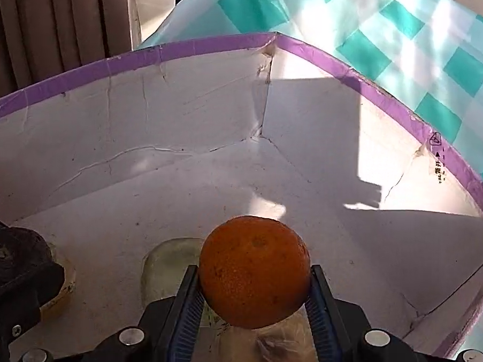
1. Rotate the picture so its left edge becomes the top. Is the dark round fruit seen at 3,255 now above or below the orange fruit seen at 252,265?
Above
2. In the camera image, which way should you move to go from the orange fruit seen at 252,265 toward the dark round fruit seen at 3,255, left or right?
Left
